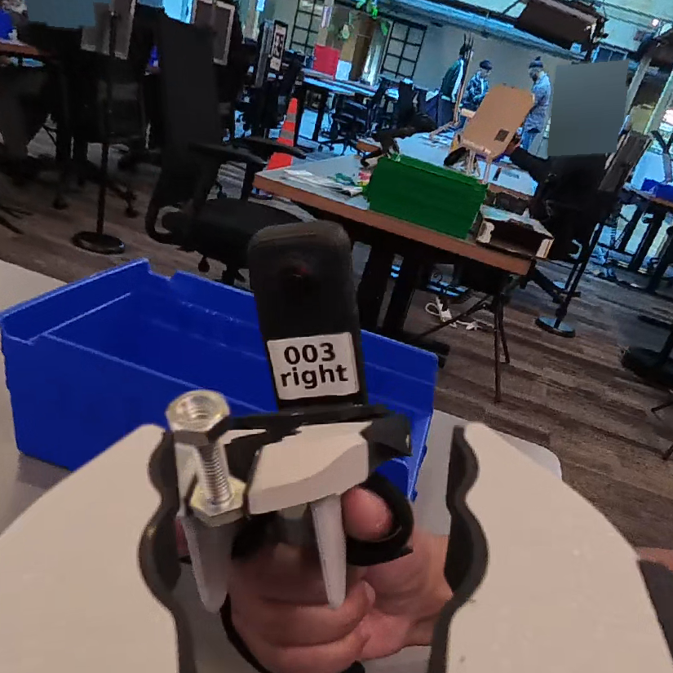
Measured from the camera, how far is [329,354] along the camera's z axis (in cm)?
30.8

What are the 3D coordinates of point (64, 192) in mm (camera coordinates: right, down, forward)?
(-1551, -748, 3977)

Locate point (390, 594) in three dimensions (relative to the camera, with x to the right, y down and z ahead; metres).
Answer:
(0.024, 0.116, 0.273)

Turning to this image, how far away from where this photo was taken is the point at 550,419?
2.767 meters

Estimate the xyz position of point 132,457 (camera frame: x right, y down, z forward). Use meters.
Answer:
(-0.035, 0.022, 0.110)

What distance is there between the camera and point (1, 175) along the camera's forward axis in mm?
4023

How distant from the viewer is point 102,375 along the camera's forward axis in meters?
0.418

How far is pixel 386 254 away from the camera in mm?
1873

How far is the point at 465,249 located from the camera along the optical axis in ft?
5.748

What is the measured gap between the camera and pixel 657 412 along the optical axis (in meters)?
3.197

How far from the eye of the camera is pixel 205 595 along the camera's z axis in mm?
202

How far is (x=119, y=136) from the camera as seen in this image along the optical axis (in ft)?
12.655
